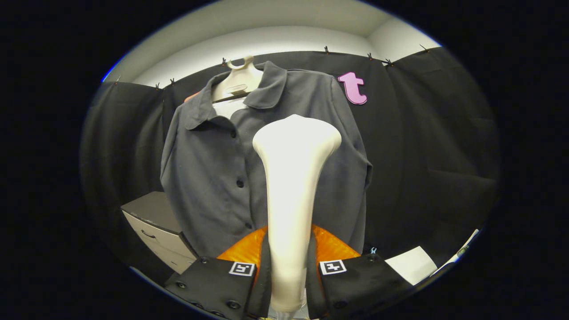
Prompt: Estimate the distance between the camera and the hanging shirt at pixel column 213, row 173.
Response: Around 24.7 cm.

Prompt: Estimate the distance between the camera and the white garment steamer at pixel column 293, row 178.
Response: Around 11.7 cm.

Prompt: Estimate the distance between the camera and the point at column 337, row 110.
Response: Around 22.8 cm.

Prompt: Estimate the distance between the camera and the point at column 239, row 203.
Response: Around 23.8 cm.

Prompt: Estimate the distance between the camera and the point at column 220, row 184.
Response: Around 24.5 cm.

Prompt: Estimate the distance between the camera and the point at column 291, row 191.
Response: Around 11.5 cm.

